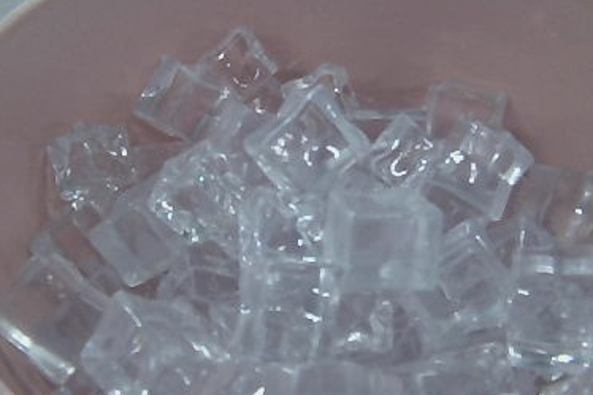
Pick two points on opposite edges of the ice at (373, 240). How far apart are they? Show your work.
Actual span ≈ 2.9 cm
Edges: (324, 240), (438, 240)
Apparent span = 438 − 324 = 114 px
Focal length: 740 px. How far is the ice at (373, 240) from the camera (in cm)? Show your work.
Distance from the camera = focal length × actual span ÷ apparent span = 740 × 2.9 ÷ 114 = 18.8 cm
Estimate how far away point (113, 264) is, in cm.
19.6
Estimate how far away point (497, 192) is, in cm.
22.2
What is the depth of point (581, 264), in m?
0.182
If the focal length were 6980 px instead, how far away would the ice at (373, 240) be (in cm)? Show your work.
Distance from the camera = focal length × actual span ÷ apparent span = 6980 × 2.9 ÷ 114 = 177.6 cm
